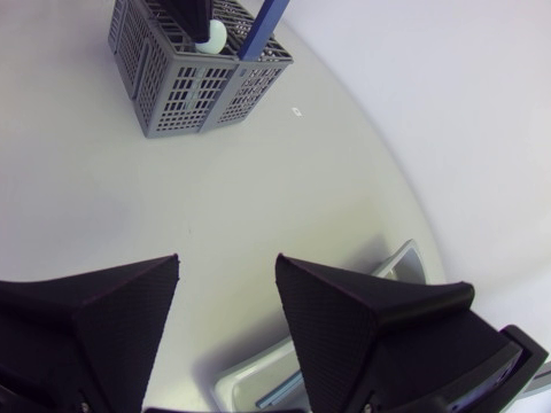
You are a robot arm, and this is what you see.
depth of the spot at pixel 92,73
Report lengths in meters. 0.236 m
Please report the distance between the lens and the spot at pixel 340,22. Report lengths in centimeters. 54.8 cm
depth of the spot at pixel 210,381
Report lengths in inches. 7.7 in
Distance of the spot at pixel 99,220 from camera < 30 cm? yes
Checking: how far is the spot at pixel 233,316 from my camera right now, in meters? 0.235 m
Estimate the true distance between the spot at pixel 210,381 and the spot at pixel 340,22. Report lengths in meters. 0.767 m
